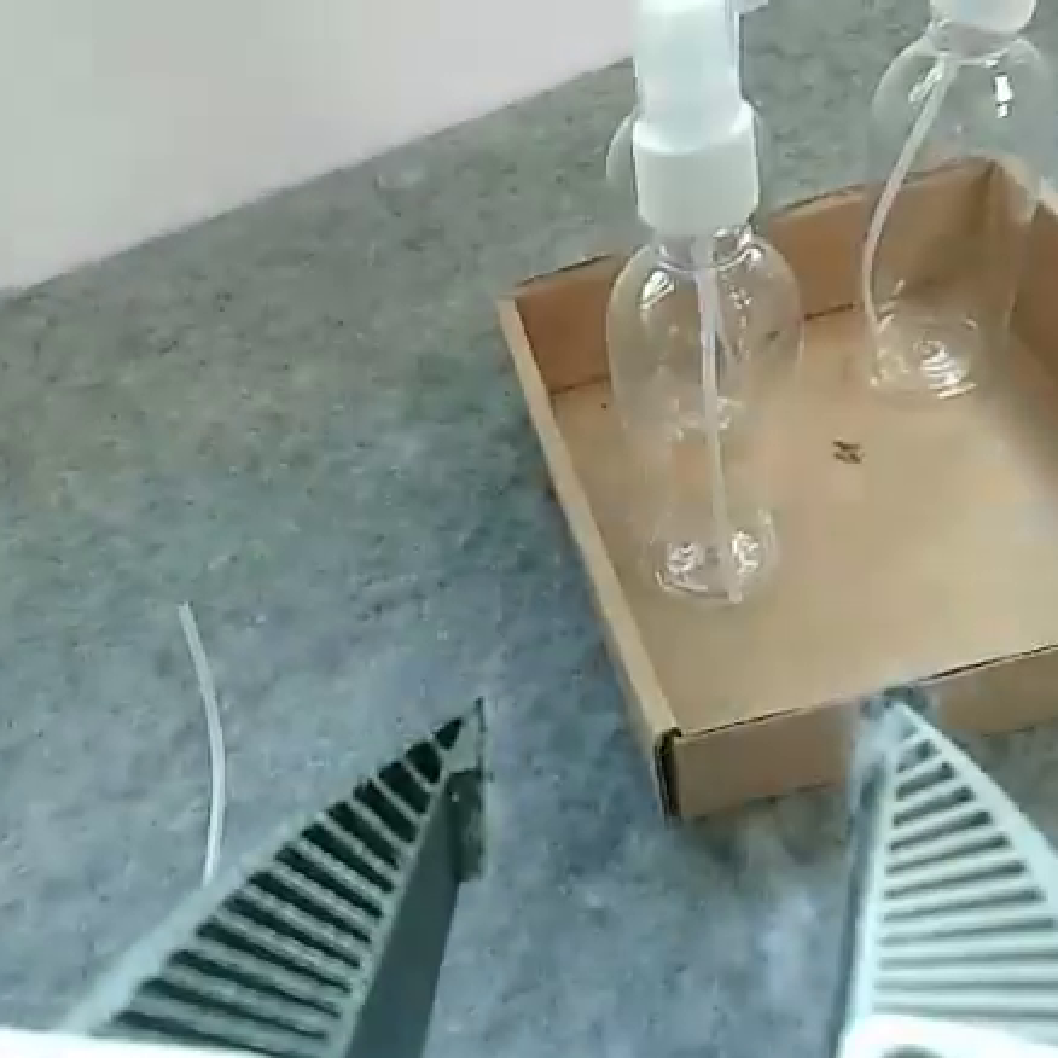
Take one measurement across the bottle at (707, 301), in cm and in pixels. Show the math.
Physical size ≈ 3.9 cm
Edge pixels: (609, 301), (798, 301)
Size in pixels = 798 - 609 = 189 px
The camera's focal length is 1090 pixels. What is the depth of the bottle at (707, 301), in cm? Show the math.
Depth = focal length · physical size / size in pixels = 1090 · 3.9 / 189 = 22.5 cm
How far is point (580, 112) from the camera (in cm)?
43.2
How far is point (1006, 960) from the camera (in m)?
0.086
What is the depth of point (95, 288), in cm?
41.4
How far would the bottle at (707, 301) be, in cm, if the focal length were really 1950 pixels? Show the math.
Depth = focal length · physical size / size in pixels = 1950 · 3.9 / 189 = 40.2 cm
